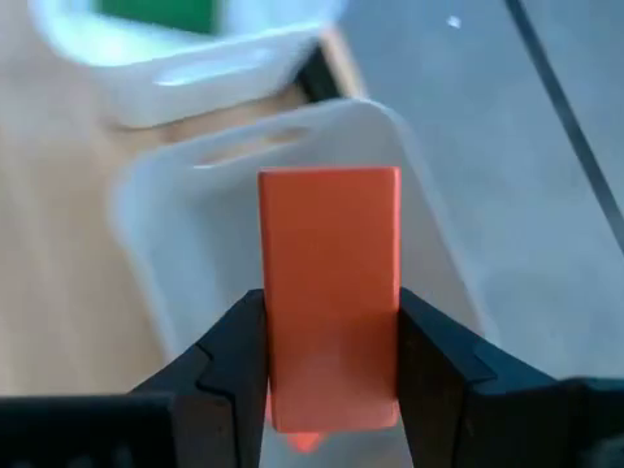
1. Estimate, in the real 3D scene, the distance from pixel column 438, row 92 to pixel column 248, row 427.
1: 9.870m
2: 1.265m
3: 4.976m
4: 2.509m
2
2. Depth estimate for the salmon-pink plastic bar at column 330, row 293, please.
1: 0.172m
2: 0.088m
2
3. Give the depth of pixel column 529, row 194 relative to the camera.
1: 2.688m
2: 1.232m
2
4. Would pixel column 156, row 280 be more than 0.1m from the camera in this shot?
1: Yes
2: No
1
